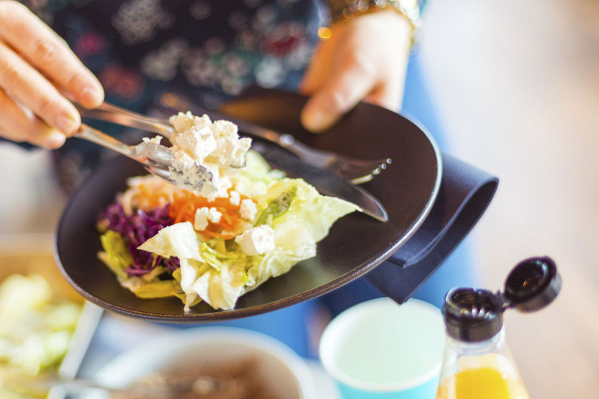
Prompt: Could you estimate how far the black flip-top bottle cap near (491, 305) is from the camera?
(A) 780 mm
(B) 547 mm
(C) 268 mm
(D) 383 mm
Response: (D)

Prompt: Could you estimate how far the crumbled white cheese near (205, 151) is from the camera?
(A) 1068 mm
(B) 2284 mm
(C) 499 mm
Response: (C)

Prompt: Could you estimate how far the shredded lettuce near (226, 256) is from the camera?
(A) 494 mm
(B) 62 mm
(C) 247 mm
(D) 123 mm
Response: (A)

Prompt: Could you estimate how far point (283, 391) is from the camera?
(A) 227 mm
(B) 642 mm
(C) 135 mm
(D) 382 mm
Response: (B)

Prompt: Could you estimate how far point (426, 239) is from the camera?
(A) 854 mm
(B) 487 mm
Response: (B)

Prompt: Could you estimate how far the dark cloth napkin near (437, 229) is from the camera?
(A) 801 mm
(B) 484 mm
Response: (B)

